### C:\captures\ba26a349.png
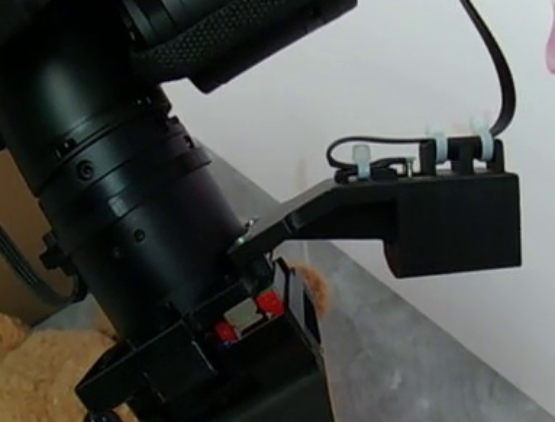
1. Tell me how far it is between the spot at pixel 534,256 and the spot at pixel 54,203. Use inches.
roughly 16.5 in
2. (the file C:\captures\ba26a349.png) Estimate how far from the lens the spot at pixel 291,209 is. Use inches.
roughly 7.5 in
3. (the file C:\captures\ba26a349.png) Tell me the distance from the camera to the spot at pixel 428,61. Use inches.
roughly 20.4 in
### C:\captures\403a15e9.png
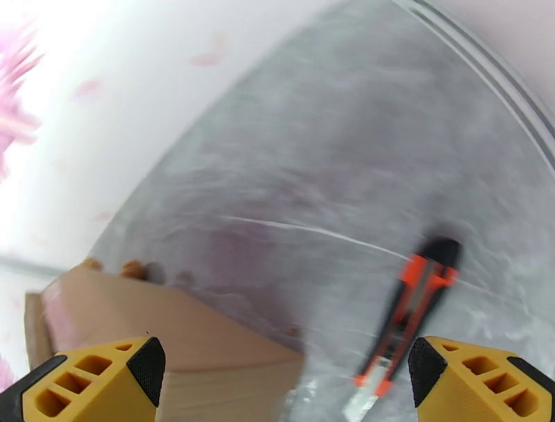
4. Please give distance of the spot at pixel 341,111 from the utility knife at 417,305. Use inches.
roughly 8.3 in
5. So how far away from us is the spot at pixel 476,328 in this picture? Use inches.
roughly 7.0 in
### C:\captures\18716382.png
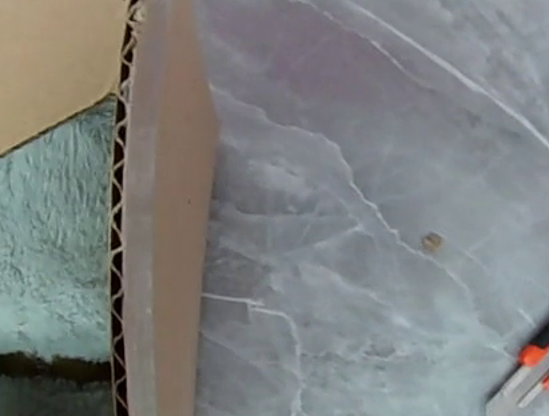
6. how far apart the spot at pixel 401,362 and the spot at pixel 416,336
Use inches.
roughly 0.7 in
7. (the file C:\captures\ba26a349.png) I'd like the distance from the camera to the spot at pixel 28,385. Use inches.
roughly 11.4 in
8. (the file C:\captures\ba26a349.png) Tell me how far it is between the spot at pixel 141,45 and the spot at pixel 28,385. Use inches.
roughly 7.9 in
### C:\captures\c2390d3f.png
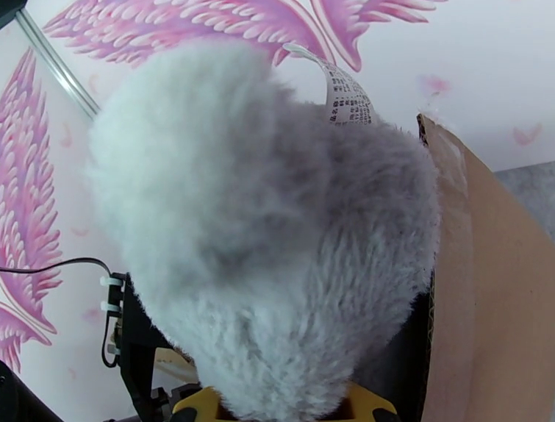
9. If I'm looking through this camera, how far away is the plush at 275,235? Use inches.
roughly 2.1 in
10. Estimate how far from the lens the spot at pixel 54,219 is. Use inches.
roughly 23.5 in
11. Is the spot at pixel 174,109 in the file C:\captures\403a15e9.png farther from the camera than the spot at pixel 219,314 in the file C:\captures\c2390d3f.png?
yes
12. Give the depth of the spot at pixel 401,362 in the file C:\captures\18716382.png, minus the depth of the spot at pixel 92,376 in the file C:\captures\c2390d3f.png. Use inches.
-10.6 in
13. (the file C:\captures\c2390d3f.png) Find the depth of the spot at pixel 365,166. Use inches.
roughly 2.4 in
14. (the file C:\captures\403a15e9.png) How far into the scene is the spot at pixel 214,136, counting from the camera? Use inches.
roughly 17.0 in
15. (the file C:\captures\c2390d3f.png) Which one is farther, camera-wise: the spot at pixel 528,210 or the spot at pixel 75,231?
the spot at pixel 75,231
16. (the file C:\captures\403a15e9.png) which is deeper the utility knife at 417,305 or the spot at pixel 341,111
the spot at pixel 341,111
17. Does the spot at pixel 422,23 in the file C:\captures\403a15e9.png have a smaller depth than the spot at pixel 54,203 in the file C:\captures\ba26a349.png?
no
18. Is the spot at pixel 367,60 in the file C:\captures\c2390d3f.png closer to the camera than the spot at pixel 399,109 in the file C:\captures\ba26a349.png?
yes
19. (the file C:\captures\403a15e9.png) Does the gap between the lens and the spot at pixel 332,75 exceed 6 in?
yes
